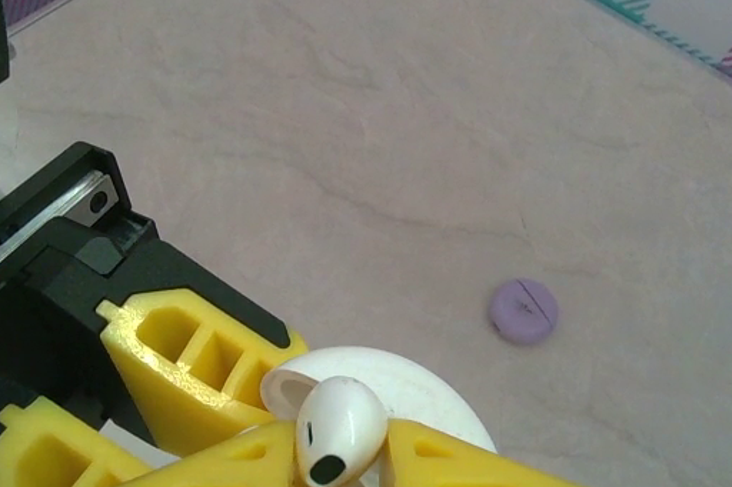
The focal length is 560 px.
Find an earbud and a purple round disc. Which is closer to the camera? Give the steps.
Earbud: pixel (343, 422), depth ≈ 7.8 cm
Purple round disc: pixel (525, 307), depth ≈ 41.6 cm
Compare the depths: 7.8 < 41.6
Answer: earbud
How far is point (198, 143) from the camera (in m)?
0.519
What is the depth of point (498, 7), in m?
0.581
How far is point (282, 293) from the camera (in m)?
0.452
